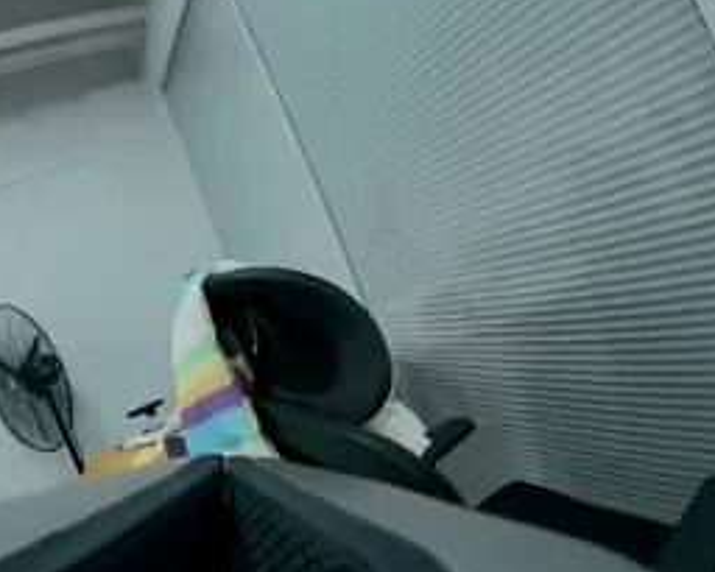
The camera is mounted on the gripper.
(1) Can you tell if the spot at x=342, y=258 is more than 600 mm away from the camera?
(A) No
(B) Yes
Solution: (B)
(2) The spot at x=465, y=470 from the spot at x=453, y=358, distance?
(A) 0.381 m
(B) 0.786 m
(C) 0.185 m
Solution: (A)
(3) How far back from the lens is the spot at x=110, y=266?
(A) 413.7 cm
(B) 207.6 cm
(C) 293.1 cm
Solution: (B)
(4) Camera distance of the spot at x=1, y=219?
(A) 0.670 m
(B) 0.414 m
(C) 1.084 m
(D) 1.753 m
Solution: (D)
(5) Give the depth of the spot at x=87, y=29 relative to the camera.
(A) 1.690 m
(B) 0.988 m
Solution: (A)
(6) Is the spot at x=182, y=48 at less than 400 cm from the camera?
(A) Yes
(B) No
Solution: (A)
